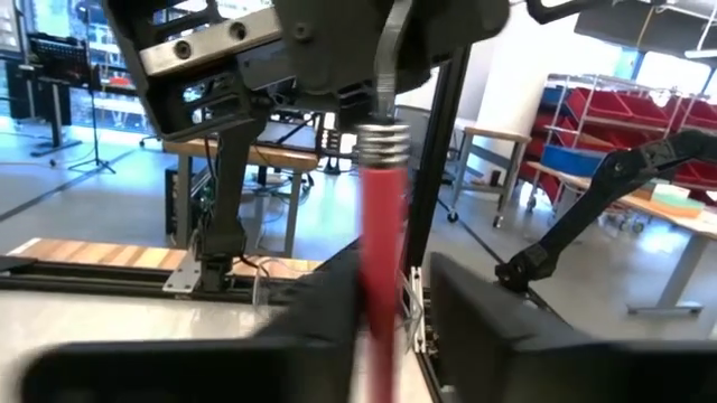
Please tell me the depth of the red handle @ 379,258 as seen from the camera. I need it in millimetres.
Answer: Around 94 mm.
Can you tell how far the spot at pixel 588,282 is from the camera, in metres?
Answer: Roughly 2.832 m from the viewpoint.
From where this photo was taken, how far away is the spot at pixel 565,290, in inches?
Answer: 103.8 in.
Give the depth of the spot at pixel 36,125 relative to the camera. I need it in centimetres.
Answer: It's roughly 366.8 cm from the lens.
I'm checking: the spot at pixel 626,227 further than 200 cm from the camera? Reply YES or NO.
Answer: YES
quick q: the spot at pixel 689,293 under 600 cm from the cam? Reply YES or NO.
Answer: YES
